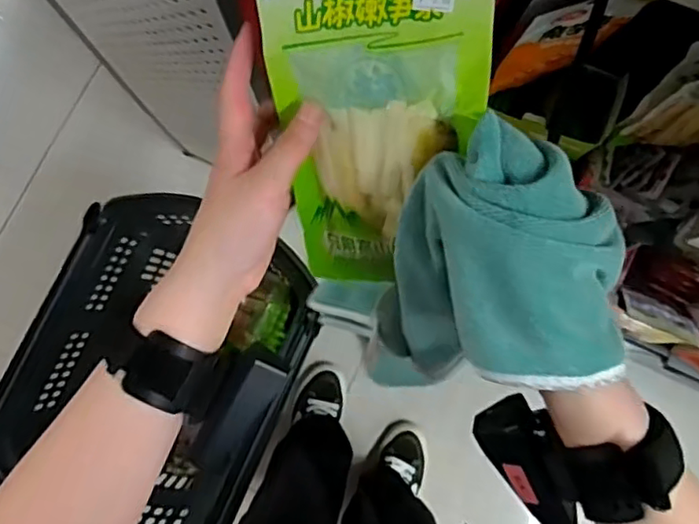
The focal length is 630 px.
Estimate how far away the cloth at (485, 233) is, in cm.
34.7
